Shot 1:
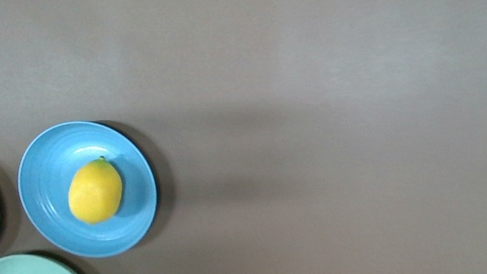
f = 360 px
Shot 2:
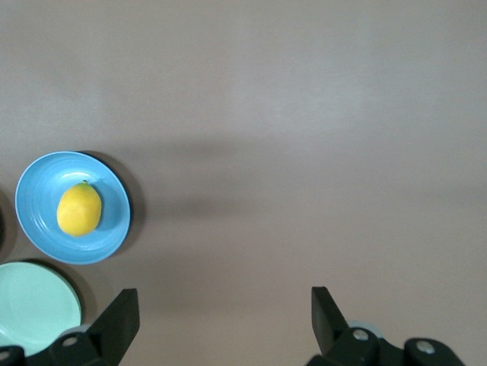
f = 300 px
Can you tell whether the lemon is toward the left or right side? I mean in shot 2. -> left
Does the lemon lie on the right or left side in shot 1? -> left
